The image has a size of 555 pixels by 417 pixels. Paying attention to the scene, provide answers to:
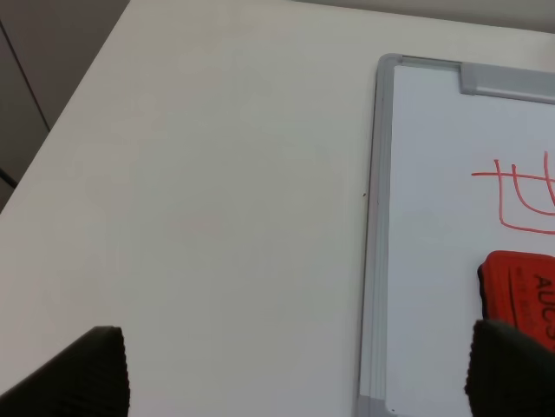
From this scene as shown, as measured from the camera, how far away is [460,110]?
1.701 ft

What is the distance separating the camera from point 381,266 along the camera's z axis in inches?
15.81

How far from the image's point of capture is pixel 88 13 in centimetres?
78.4

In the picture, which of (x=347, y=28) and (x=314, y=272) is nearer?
(x=314, y=272)

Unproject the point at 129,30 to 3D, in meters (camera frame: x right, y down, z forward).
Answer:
(-0.165, -0.195, 0.571)

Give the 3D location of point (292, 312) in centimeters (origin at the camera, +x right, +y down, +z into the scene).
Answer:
(0.7, 7.1, 37.5)

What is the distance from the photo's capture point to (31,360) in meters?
0.340

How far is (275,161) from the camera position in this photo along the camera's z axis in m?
0.467

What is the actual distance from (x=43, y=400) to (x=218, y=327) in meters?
0.278

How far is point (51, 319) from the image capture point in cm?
35.9

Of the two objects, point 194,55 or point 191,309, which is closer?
point 191,309

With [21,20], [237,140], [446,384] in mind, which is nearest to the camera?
[446,384]

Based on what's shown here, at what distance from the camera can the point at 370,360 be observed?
1.165 feet

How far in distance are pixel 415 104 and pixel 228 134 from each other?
0.616ft

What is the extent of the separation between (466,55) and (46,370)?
578mm

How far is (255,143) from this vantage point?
47.9cm

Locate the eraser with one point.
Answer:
(520, 291)

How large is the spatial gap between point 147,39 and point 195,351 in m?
0.359
